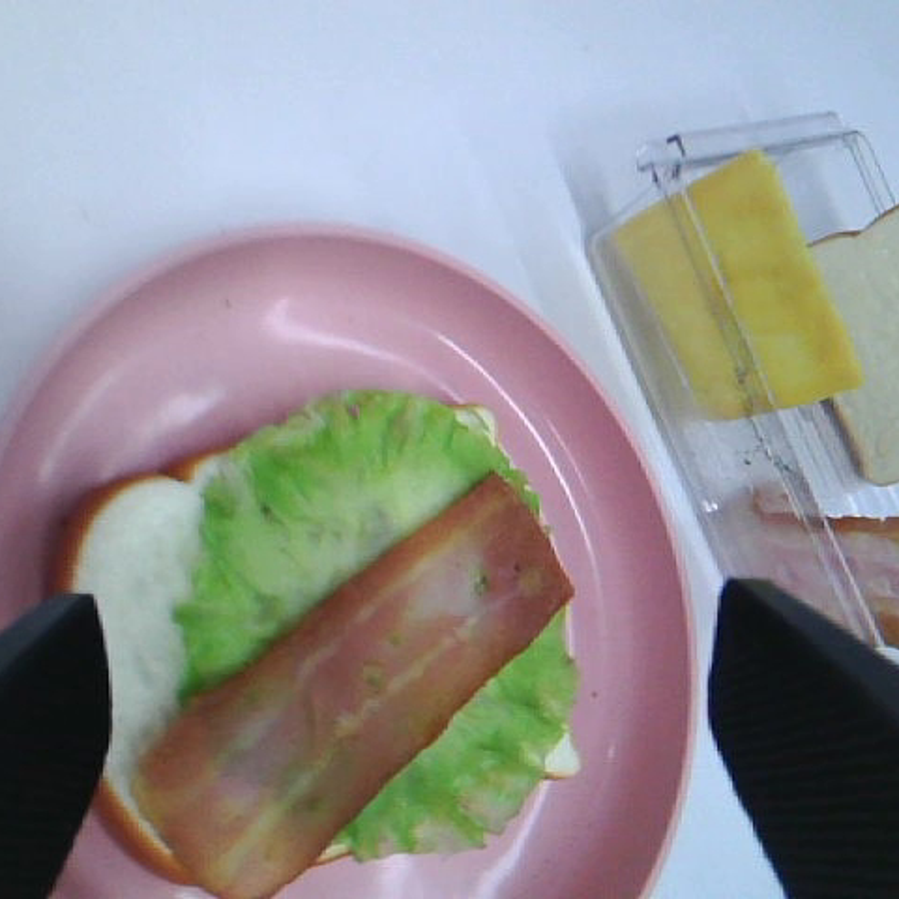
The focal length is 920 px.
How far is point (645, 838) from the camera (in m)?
0.263
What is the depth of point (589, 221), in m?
0.360
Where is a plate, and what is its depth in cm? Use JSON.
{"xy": [255, 323], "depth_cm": 26.0}
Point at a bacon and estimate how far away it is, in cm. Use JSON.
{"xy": [268, 763], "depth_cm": 20.9}
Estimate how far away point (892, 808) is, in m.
0.082
